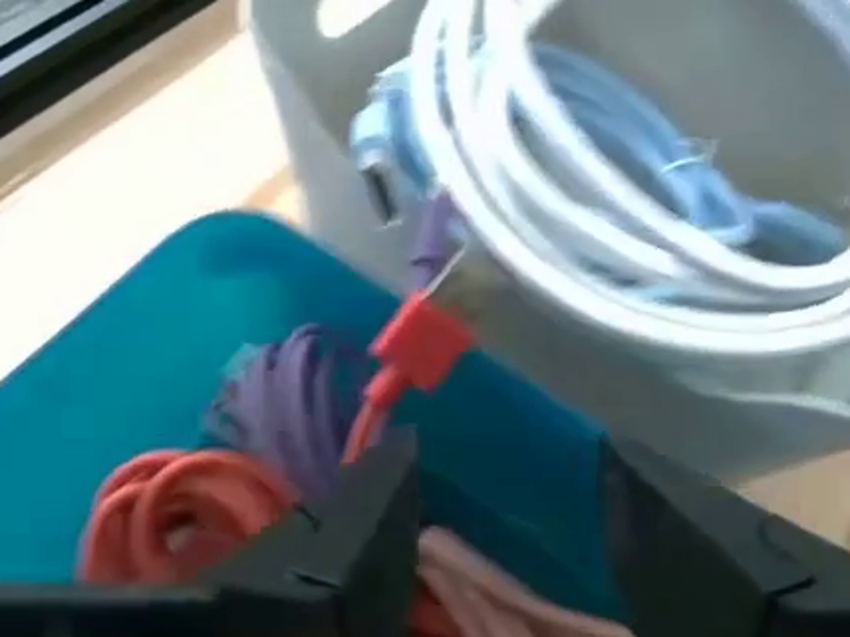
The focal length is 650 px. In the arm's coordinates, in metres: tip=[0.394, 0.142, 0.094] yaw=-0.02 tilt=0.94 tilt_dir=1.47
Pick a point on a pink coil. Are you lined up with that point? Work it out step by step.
Pink coil: at (481, 588)
Going straight down, the gripper lands at: (473, 560)
Offset right in the picture ≈ 0.001 m
Offset up in the picture ≈ -0.006 m
Picture right, in the arm's axes = (cos(yaw), sin(yaw)) = (cos(-0.02), sin(-0.02)) = (1.000, -0.020)
Picture up, in the arm's axes = (-sin(yaw), cos(yaw)) = (0.020, 1.000)
Move = offset right × picture right + offset up × picture up = 0.001 × (1.000, -0.020) + (-0.006) × (0.020, 1.000) = (0.001, -0.006) m
Goal = tip + move = (0.394, 0.142) + (0.001, -0.006) = (0.395, 0.136) m
Length of the move = √(0.001² + (-0.006)²) = 0.006 m
Lined up (within 0.02 m)? 0.006 < 0.02, so yes
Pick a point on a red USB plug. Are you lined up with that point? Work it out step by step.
Red USB plug: at (420, 336)
Going straight down, the gripper lands at: (473, 560)
Offset right in the picture ≈ -0.018 m
Offset up in the picture ≈ 0.031 m
Picture right, in the arm's axes = (cos(yaw), sin(yaw)) = (cos(-0.02), sin(-0.02)) = (1.000, -0.020)
Picture up, in the arm's axes = (-sin(yaw), cos(yaw)) = (0.020, 1.000)
Move = offset right × picture right + offset up × picture up = -0.018 × (1.000, -0.020) + 0.031 × (0.020, 1.000) = (-0.017, 0.031) m
Goal = tip + move = (0.394, 0.142) + (-0.017, 0.031) = (0.377, 0.173) m
Length of the move = √((-0.017)² + 0.031²) = 0.035 m
Lined up (within 0.02 m)? 0.035 ≥ 0.02, so no
